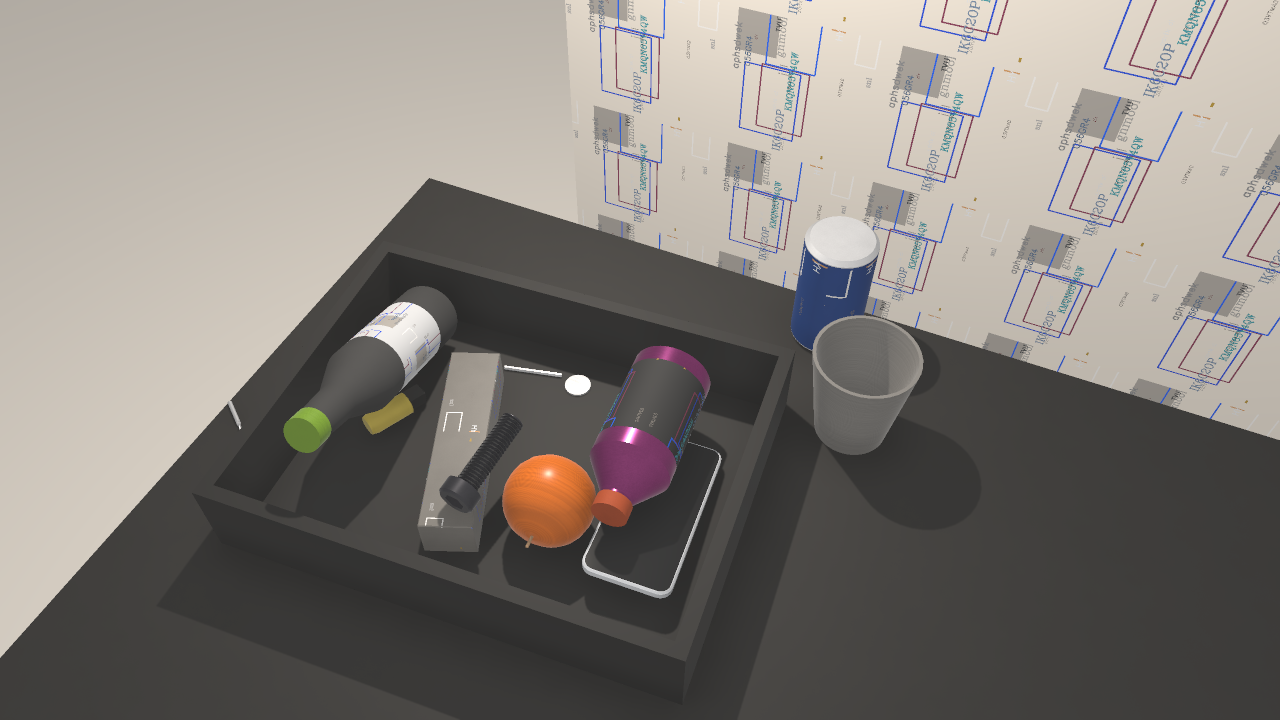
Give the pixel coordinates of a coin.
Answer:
(577,385)

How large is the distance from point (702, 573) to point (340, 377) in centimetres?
32.3

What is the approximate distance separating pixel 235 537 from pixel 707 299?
1.592 feet

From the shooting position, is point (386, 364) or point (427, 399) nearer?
point (386, 364)

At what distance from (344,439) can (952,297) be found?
88.3cm

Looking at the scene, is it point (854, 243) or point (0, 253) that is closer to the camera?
point (854, 243)

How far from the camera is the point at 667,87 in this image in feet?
4.56

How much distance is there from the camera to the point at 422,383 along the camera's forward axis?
96.3cm

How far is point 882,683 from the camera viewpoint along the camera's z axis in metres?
0.78

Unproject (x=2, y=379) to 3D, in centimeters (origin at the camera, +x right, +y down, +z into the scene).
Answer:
(-108.4, 3.3, 177.0)

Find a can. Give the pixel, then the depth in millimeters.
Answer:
[833,275], 908 millimeters

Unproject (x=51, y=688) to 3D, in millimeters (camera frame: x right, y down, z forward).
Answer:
(-439, 245, 777)

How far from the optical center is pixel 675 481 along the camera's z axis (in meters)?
0.87

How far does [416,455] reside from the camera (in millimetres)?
910

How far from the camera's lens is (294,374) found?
2.876ft

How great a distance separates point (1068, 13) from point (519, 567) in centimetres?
81.0

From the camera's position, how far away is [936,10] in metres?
1.16

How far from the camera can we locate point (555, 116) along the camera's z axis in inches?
88.44
